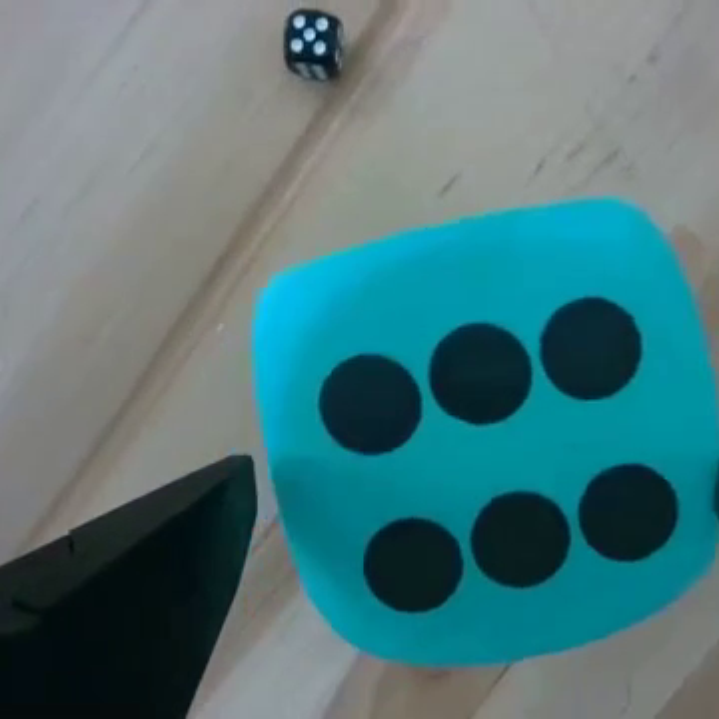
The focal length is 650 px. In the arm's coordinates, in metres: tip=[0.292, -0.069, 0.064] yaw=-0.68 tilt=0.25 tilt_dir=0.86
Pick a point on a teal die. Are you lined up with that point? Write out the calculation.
Teal die: at (488, 378)
Where the gripper would land: (493, 477)
Gap right in the picture ≈ -0.001 m
Gap up in the picture ≈ 0.017 m
Picture right, in the arm's axes = (cos(yaw), sin(yaw)) = (cos(-0.68), sin(-0.68)) = (0.778, -0.629)
Picture up, in the arm's axes = (-sin(yaw), cos(yaw)) = (0.629, 0.778)
Move = gap right × picture right + gap up × picture up = -0.001 × (0.778, -0.629) + 0.017 × (0.629, 0.778) = (0.010, 0.014) m
New position = tip + move = (0.292, -0.069) + (0.010, 0.014) = (0.302, -0.055) m
Distance to move = √(0.010² + 0.014²) = 0.017 m
Lined up (within 0.02 m)? 0.017 < 0.02, so yes
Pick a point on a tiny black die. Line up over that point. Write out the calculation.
Tiny black die: at (304, 40)
Where the gripper would land: (493, 477)
Gap right in the picture ≈ -0.042 m
Gap up in the picture ≈ 0.096 m
Picture right, in the arm's axes = (cos(yaw), sin(yaw)) = (cos(-0.68), sin(-0.68)) = (0.778, -0.629)
Picture up, in the arm's axes = (-sin(yaw), cos(yaw)) = (0.629, 0.778)
Move = gap right × picture right + gap up × picture up = -0.042 × (0.778, -0.629) + 0.096 × (0.629, 0.778) = (0.028, 0.101) m
New position = tip + move = (0.292, -0.069) + (0.028, 0.101) = (0.320, 0.032) m
Distance to move = √(0.028² + 0.101²) = 0.105 m
Lined up before moving (within 0.02 m)? 0.105 ≥ 0.02, so no
